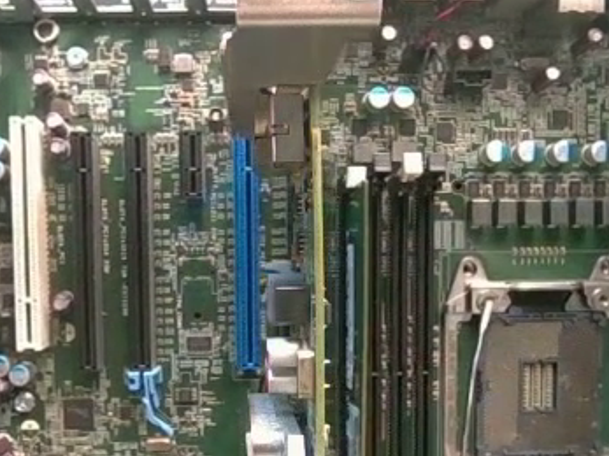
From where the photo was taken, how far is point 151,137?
0.867ft

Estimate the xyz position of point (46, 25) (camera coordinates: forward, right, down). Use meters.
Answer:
(0.263, -0.098, -0.077)

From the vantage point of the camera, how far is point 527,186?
282 mm

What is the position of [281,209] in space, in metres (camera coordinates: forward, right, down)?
(0.269, -0.009, -0.007)

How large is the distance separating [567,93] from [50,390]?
0.234 metres

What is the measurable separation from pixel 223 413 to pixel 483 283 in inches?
4.47

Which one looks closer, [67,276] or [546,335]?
[67,276]

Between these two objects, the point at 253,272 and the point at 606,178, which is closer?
the point at 253,272

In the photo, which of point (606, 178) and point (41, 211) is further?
point (606, 178)

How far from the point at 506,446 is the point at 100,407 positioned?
16.2cm

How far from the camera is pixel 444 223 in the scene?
27.8 centimetres

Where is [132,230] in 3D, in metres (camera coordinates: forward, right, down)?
(0.260, -0.066, 0.001)

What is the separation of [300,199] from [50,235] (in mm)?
97

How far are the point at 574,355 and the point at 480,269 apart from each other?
52mm

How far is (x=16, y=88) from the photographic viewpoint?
261mm

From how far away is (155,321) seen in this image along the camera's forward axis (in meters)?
0.263

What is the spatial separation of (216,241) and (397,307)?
0.246ft

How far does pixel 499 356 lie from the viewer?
0.277 metres

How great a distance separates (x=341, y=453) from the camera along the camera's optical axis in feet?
0.876

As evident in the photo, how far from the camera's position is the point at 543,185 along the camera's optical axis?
0.283m

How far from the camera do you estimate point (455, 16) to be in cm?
27.7
